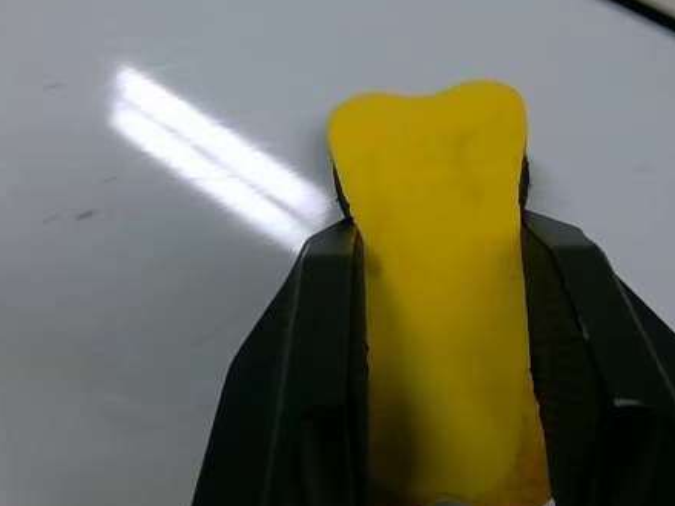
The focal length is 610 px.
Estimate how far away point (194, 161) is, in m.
0.125
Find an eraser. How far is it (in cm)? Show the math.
Pixel: (442, 276)
Edges: (425, 95), (450, 499)
Apparent size = sqrt((450 - 425)^2 + (499 - 95)^2) = 405 px
Real size ≈ 6.5 cm
Distance = focal length * real size / apparent size = 610 * 6.5 / 405 = 9.8 cm
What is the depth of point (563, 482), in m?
0.075
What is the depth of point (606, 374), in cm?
6.4
